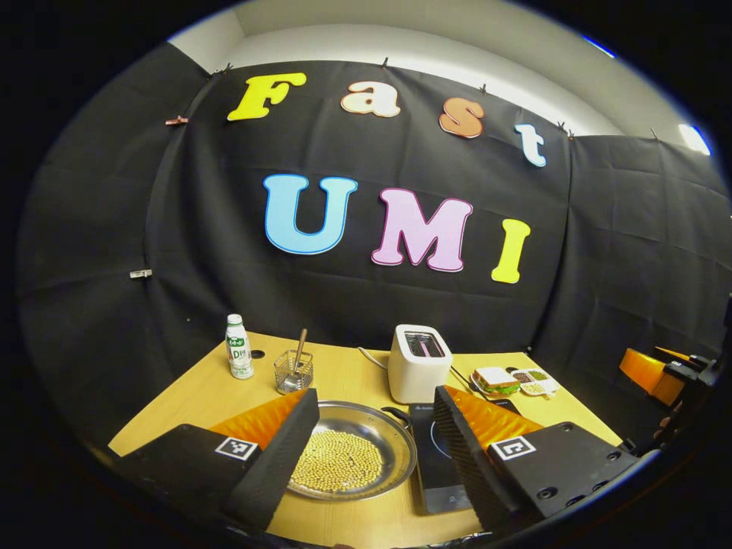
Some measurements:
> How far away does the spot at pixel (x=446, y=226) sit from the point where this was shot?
846 mm
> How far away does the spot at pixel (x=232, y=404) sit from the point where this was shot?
435 mm
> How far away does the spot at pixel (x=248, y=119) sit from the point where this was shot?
721 mm
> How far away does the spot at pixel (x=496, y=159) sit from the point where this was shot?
813 mm
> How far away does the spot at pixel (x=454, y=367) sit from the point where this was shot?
704 mm
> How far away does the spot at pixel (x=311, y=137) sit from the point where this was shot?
762 mm
